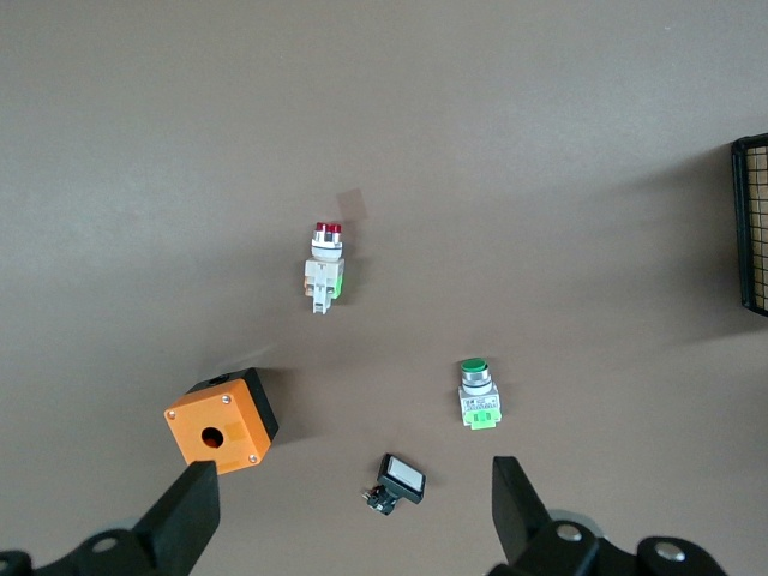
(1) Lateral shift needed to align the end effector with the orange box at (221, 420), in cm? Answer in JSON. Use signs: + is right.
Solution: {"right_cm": -14.4}
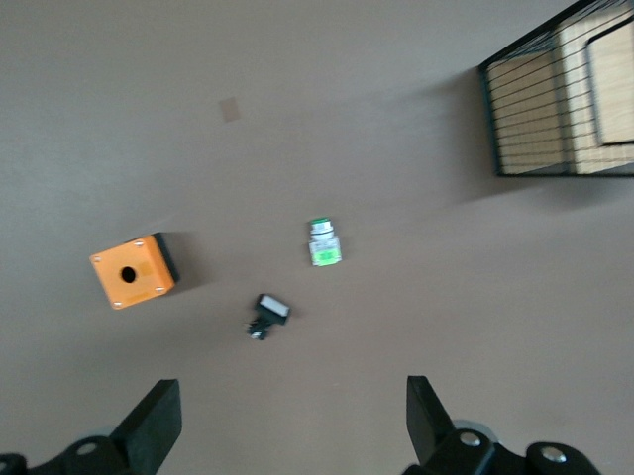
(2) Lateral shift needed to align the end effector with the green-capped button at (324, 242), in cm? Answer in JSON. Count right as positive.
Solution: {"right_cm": 1.6}
